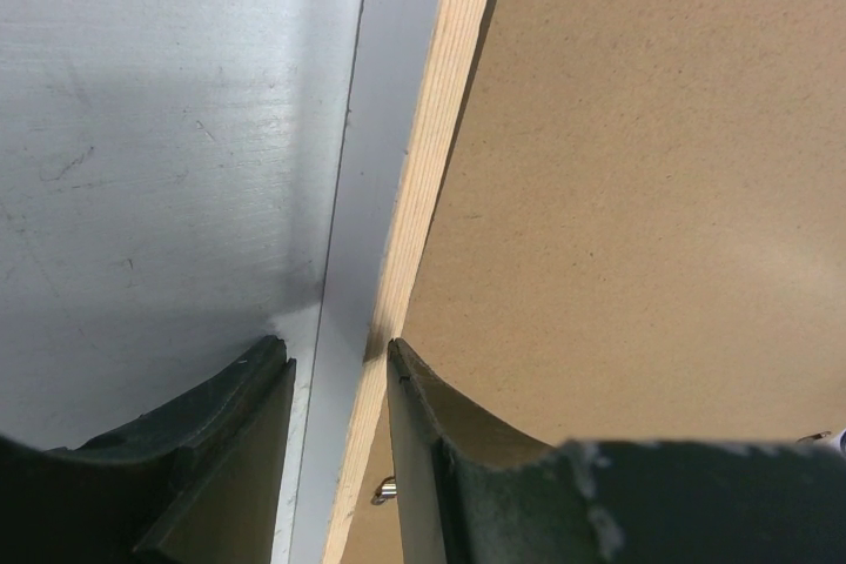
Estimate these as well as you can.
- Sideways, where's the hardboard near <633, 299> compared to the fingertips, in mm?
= right 131
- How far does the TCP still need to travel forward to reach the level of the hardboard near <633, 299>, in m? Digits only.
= 0.06
